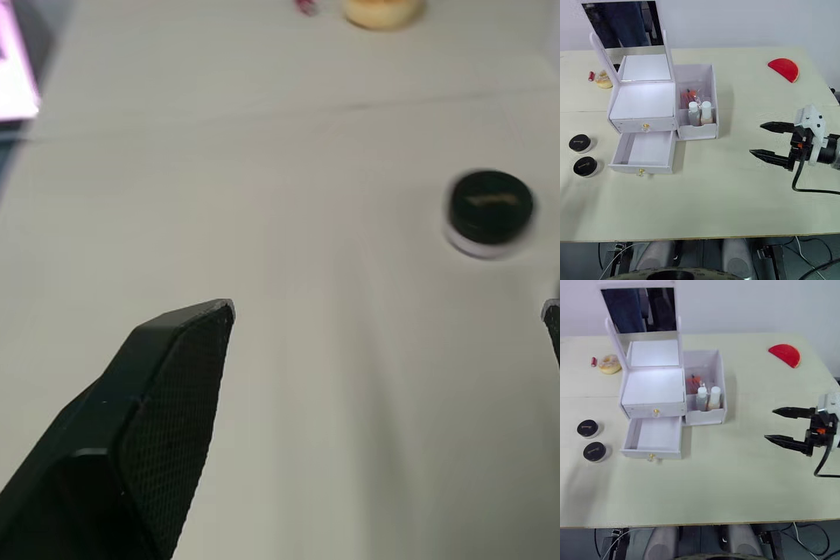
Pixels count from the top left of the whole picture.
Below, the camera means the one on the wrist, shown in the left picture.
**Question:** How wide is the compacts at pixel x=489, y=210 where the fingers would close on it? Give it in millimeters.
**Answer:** Around 48 millimeters.

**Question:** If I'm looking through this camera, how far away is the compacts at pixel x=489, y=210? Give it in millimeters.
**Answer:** Around 266 millimeters.

